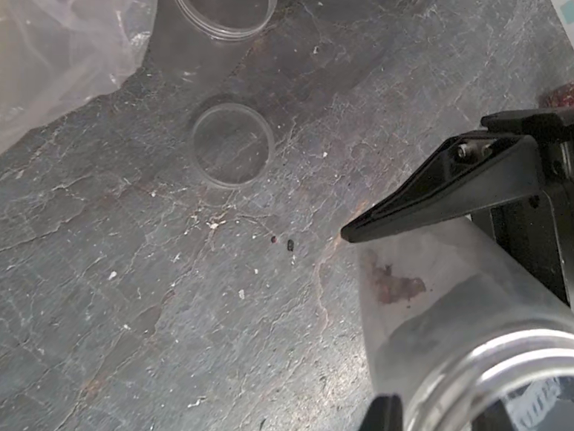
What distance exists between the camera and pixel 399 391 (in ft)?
0.34

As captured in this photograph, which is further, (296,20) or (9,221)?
(296,20)

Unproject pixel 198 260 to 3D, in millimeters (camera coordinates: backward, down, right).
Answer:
(-423, 29, -60)

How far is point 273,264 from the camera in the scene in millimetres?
440

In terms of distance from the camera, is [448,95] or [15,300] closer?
[15,300]

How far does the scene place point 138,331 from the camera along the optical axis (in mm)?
406

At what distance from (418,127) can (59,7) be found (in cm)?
39.0

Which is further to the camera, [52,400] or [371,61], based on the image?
[371,61]

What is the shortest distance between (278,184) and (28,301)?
178 mm

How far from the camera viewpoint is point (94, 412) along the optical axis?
1.295ft

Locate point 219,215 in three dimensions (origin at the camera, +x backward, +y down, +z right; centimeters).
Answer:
(-43.1, -0.2, -4.7)

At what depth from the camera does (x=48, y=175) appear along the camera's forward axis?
15.73 inches

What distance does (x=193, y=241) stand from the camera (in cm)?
42.3

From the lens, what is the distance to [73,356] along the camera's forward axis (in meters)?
0.39

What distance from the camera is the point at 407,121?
0.50 m

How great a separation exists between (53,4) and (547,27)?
62.3 centimetres

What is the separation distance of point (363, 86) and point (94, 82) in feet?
1.06
